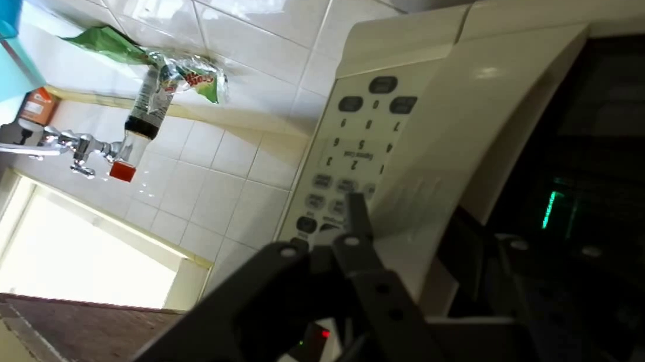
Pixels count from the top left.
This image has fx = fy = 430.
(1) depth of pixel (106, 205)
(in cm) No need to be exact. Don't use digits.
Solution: one hundred two centimetres
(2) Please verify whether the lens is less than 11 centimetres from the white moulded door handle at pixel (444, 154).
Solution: no
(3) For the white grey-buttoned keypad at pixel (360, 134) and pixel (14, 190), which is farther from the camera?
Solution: pixel (14, 190)
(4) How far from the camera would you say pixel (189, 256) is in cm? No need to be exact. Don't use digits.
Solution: eighty centimetres
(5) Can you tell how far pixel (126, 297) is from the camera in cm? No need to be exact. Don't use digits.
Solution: ninety-four centimetres
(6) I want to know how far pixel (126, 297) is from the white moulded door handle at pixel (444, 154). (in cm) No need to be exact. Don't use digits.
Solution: ninety-five centimetres
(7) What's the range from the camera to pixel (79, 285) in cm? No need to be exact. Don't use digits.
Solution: one hundred seven centimetres
